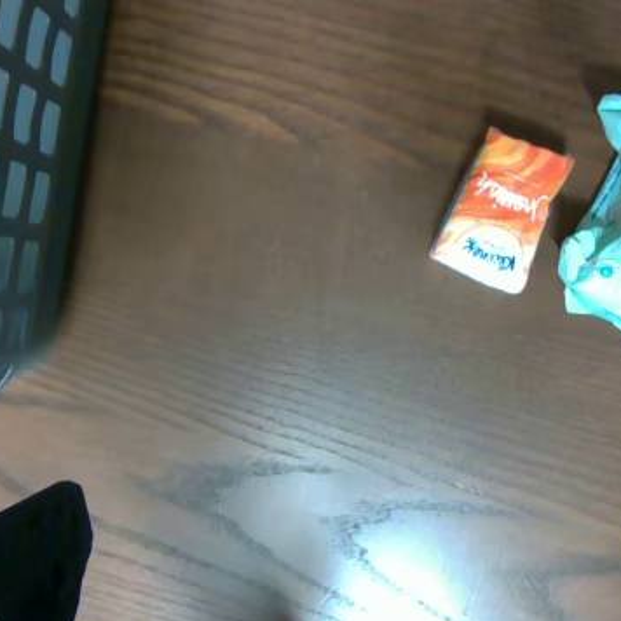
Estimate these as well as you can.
With 100 millimeters more along my pointing direction, would I still be short of the orange packet? Write 1 for yes and 0 for no. 1
Looking at the image, how far left or right of the fingertips is the orange packet? No need to be exact. right 67 millimeters
